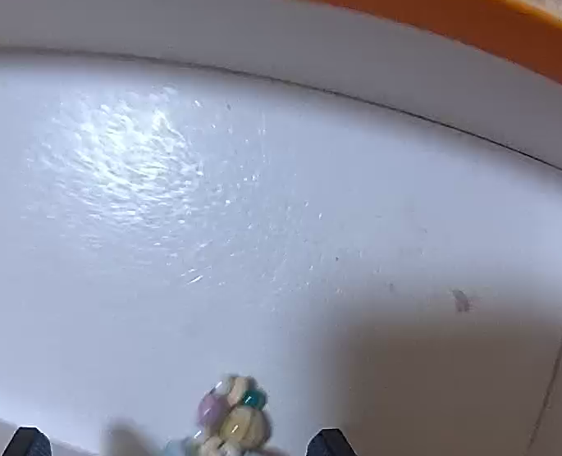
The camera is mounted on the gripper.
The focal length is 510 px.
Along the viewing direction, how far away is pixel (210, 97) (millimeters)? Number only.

136

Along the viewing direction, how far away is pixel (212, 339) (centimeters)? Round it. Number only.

13

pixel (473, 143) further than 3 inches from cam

Yes.

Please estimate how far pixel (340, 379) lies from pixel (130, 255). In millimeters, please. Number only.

66

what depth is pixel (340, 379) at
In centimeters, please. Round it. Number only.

13

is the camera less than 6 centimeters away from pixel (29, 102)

No.

